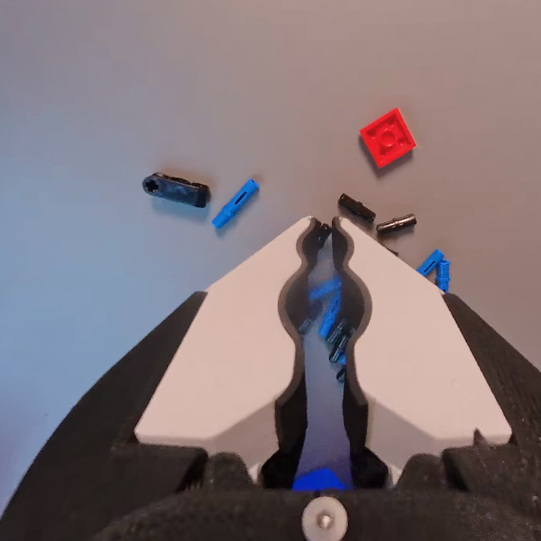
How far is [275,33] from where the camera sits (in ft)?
0.438

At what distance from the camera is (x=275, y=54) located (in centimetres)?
13.6

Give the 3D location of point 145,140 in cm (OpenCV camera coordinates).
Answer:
(-4.5, -5.0, 15.4)

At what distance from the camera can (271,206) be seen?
0.522 feet

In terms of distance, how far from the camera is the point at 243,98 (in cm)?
14.4

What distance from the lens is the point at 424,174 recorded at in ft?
0.479

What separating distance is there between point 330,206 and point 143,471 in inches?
4.61

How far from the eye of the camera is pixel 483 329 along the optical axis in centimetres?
8.0

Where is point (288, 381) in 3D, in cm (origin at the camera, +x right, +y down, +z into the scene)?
(0.4, 2.1, 7.4)

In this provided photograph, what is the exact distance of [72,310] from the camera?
0.188 meters

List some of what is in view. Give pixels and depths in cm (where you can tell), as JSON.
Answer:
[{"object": "red square plate", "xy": [387, 138], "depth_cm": 13.9}, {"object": "blue pin", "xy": [236, 203], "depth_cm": 15.5}, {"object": "black connector", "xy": [176, 190], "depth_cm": 15.3}, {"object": "small black pin", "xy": [322, 230]}, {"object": "grey table", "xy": [515, 22], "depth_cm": 12.1}]

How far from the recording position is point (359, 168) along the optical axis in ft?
0.487
